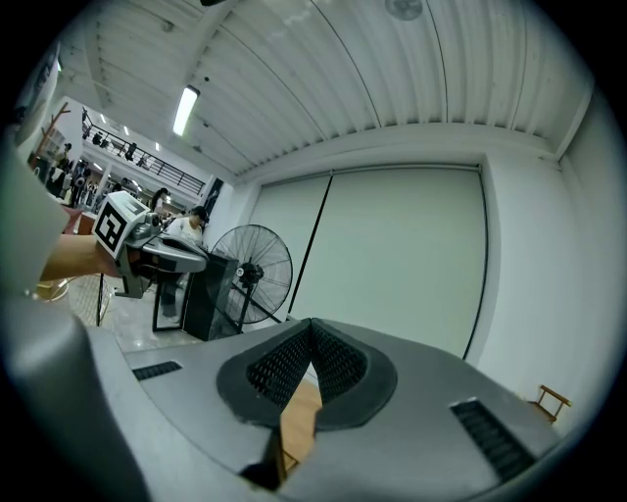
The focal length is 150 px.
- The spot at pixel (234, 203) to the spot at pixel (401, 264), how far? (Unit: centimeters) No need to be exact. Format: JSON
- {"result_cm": 342}
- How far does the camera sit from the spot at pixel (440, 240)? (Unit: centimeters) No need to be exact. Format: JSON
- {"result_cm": 102}
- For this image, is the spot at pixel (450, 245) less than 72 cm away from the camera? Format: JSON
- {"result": false}
